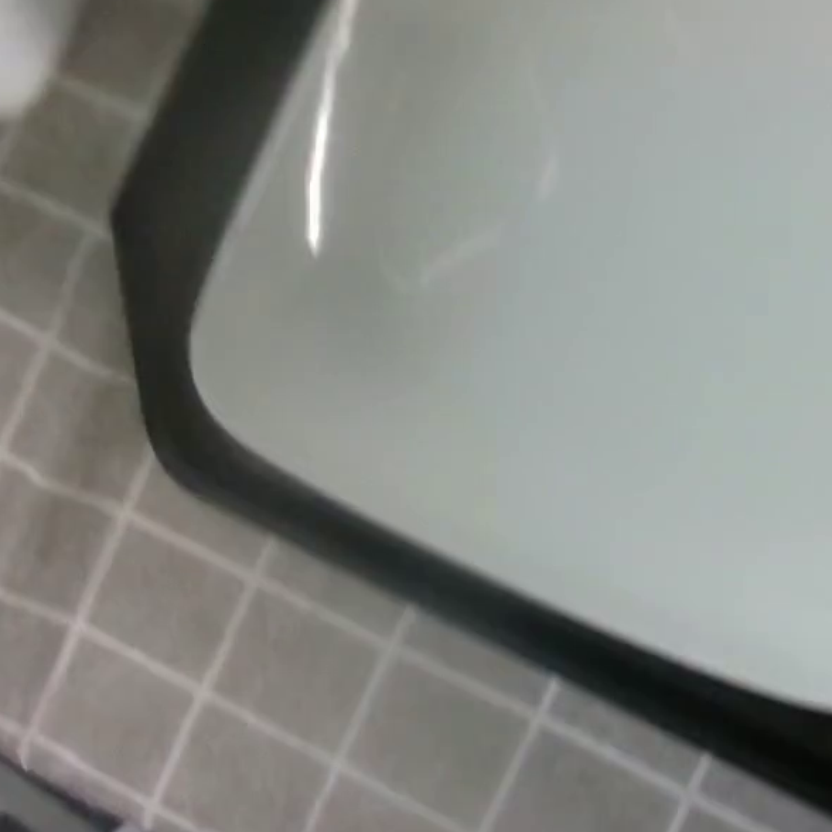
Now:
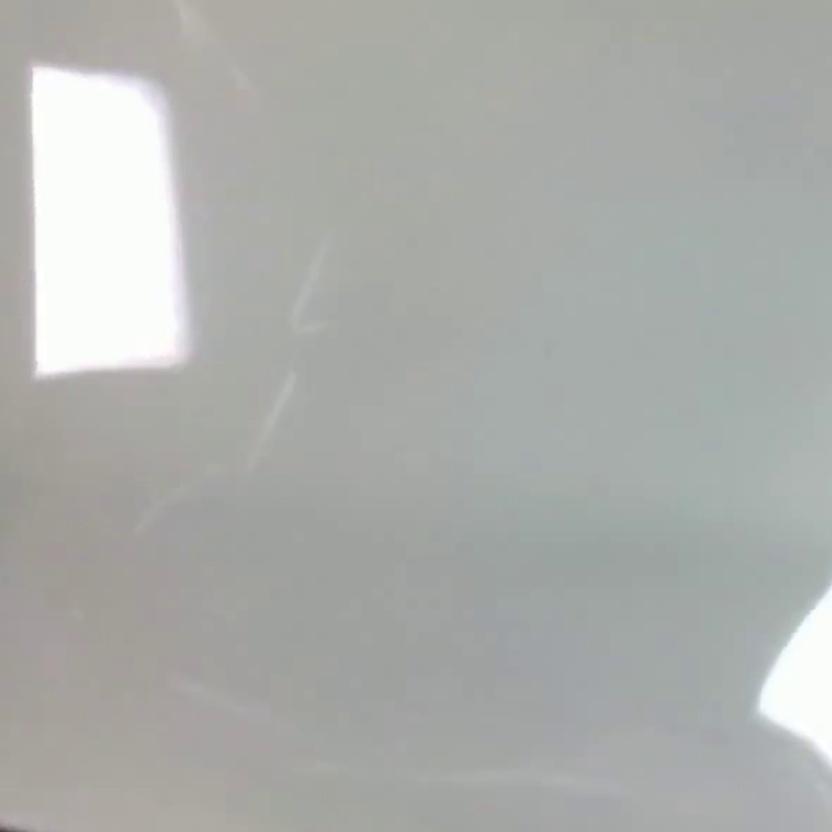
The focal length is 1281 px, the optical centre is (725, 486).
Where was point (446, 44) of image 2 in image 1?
[803, 260]
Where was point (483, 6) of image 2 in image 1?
[830, 249]
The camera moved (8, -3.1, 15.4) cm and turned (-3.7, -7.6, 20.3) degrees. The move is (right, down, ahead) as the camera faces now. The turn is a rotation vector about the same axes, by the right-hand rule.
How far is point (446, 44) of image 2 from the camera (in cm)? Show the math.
In image 1: (803, 260)
Lens distortion: small
With the camera's turn undone = (803, 260) rotated by (3.7, 7.6, -20.3) degrees = (874, 128)
Disparity in x = 874 - 446 = 428 px
Pixels from centre = 874 - 725 = 149 px
Depth = (focal length * move right - pixels from centre * move ahead) / disparity = (1281 * 8 - 149 * 15.4) / 428 = (10248 - 2294.6) / 428 = 7953.4 / 428 = 18.6 cm
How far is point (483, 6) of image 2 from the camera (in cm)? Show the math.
In image 1: (830, 249)
Lens distortion: small
With the camera's turn undone = (830, 249) rotated by (3.7, 7.6, -20.3) degrees = (896, 107)
Disparity in x = 896 - 483 = 413 px
Pixels from centre = 896 - 725 = 171 px
Depth = (focal length * move right - pixels from centre * move ahead) / disparity = (1281 * 8 - 171 * 15.4) / 413 = (10248 - 2633.4) / 413 = 7614.6 / 413 = 18.4 cm
